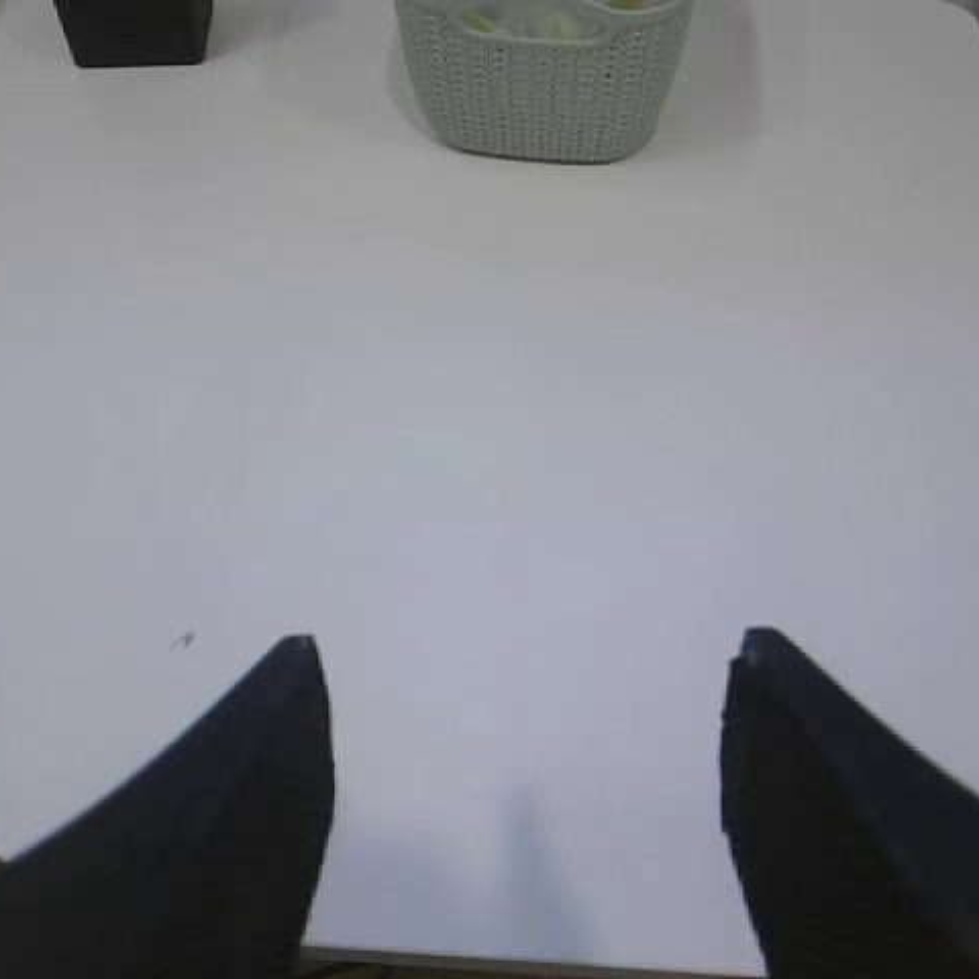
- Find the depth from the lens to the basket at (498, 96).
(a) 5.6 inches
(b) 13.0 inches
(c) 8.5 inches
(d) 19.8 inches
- (d)
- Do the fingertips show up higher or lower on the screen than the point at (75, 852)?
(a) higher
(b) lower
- (a)
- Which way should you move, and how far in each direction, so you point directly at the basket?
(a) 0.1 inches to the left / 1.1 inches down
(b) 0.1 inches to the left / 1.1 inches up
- (b)
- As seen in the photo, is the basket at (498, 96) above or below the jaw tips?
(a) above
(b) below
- (a)
